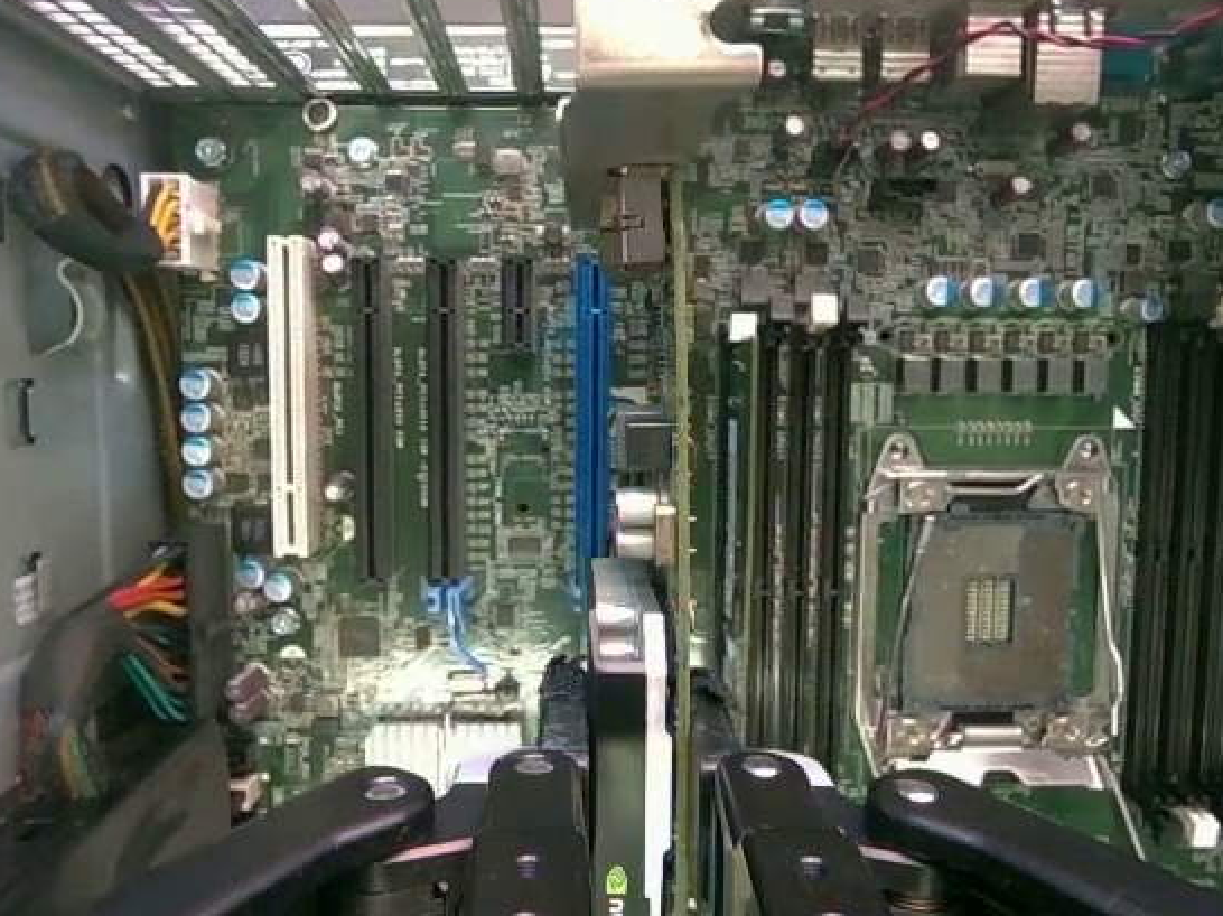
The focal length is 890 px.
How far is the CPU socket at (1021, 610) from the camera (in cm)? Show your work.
Physical size ≈ 7.5 cm
Edges: (854, 606), (1114, 613)
Size in the image = √((1114 - 854)² + (613 - 606)²) = 260 px
Distance = focal length · physical size / size in the image = 890 · 7.5 / 260 = 25.7 cm
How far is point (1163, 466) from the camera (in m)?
0.25
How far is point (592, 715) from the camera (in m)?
0.13
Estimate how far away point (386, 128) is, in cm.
24.3
